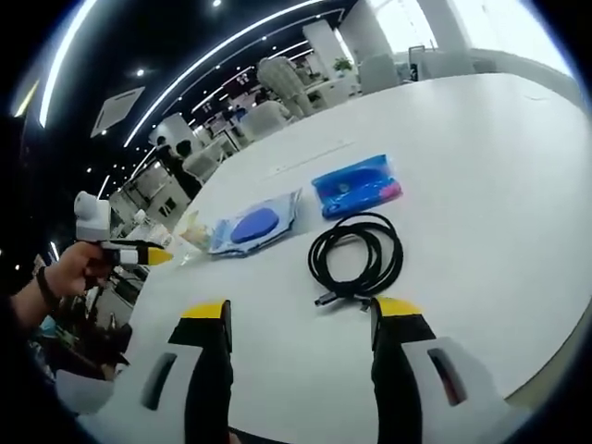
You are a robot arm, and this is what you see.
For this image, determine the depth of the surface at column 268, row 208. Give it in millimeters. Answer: approx. 383 mm
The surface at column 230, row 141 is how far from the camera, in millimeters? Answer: approx. 3437 mm
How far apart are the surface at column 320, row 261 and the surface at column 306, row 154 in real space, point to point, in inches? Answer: approx. 15.7 in
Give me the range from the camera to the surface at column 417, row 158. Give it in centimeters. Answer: approx. 30.3 cm
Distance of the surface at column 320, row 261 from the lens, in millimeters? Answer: approx. 235 mm
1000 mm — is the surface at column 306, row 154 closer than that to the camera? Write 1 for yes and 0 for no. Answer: 1
